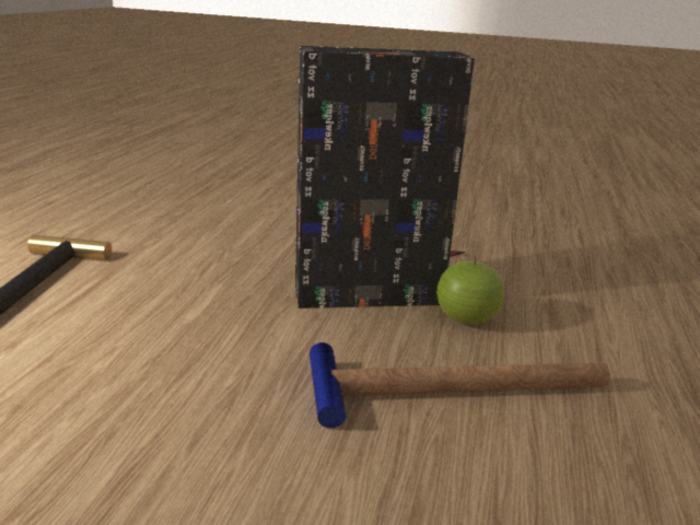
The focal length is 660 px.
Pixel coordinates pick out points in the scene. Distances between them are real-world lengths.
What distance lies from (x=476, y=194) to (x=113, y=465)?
3.010ft

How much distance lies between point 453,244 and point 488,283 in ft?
0.920

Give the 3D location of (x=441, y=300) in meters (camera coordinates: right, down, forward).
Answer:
(0.110, 0.046, 0.796)

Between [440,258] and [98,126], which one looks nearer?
[440,258]

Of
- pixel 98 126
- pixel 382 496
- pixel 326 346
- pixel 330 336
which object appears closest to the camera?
pixel 382 496

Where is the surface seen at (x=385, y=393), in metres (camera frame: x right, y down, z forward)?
(0.036, 0.132, 0.665)

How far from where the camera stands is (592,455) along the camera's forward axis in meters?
0.600

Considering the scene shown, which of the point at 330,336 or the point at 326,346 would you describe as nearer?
the point at 326,346

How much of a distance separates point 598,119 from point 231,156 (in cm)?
122.3

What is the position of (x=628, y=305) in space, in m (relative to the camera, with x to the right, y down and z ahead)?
(0.373, 0.058, 0.882)

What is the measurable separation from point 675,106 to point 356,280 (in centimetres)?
200.8

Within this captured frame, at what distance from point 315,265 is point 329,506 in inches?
13.36

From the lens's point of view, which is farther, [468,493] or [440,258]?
[440,258]

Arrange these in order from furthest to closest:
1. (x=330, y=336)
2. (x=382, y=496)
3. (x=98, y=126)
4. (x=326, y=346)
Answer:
1. (x=98, y=126)
2. (x=330, y=336)
3. (x=326, y=346)
4. (x=382, y=496)

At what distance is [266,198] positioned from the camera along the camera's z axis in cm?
120.6

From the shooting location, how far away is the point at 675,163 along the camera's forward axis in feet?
5.257

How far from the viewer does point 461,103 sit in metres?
0.748

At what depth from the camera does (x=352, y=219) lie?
2.582 feet

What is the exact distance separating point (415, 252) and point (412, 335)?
0.347 feet

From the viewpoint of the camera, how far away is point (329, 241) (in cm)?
79.4

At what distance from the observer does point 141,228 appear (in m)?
1.044

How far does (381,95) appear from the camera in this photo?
73.1 cm

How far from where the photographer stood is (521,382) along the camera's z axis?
67.6 cm
